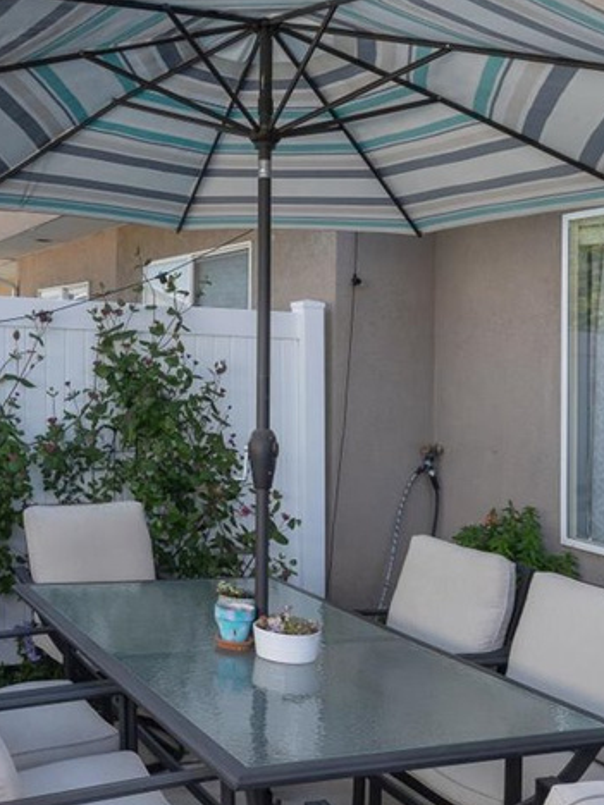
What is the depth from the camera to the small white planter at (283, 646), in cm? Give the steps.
Edge pixels: (253, 643), (320, 649)
True size across the line of sight ≈ 20.8 cm
Apparent size = √((320 - 253)² + (649 - 643)²) = 67 px
Focal length ≈ 1040 px
Distance from the camera = focal length · true size / apparent size = 1040 · 20.8 / 67 = 322.9 cm
